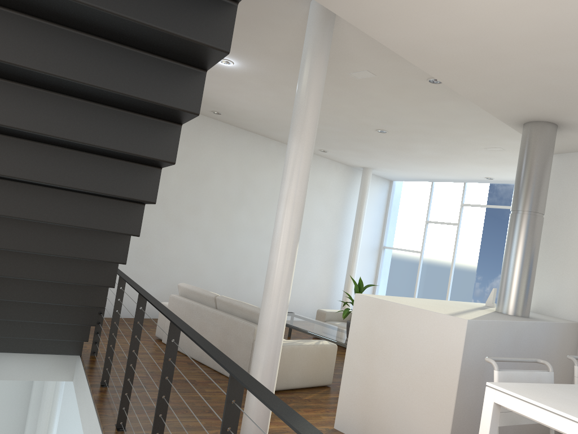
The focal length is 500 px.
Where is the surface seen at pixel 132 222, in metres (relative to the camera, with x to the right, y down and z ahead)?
(-0.77, -0.04, 2.47)

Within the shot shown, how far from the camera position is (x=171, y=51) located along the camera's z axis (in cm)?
169

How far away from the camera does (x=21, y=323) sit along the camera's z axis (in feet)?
11.0

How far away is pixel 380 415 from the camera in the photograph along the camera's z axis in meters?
2.87

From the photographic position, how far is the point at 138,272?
5.49 m

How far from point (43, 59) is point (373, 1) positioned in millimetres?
1398

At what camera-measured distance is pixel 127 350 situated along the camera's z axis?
4.12m

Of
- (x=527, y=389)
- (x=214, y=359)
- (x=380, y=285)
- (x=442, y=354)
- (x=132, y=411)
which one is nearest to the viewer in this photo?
(x=214, y=359)

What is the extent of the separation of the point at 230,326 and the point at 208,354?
237cm

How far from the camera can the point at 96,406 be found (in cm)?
283

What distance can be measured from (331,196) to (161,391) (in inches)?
225

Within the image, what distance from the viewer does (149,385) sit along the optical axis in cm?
334

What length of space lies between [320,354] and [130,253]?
2.57 meters

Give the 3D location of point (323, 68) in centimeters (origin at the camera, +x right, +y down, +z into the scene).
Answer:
(19, -87, 269)

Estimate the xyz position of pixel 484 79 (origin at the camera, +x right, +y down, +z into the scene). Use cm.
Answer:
(113, -87, 289)

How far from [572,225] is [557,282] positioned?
0.47 m

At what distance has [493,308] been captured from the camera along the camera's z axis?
3.81m

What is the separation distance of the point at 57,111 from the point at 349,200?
6182mm

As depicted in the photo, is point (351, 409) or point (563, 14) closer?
point (563, 14)

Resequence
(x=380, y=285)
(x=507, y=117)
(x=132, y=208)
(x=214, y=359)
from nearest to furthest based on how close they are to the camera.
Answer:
(x=214, y=359) → (x=132, y=208) → (x=507, y=117) → (x=380, y=285)

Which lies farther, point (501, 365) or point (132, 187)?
point (501, 365)

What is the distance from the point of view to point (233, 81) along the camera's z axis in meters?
4.37

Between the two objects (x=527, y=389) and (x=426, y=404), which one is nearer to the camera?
(x=527, y=389)
